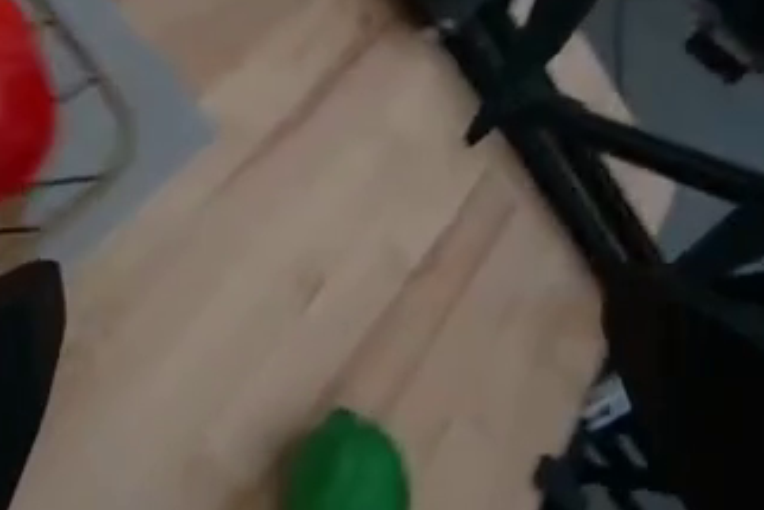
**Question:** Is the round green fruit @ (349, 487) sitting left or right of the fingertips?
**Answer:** From what I can see, right.

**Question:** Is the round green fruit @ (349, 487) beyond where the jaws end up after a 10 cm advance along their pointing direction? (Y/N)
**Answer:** Y

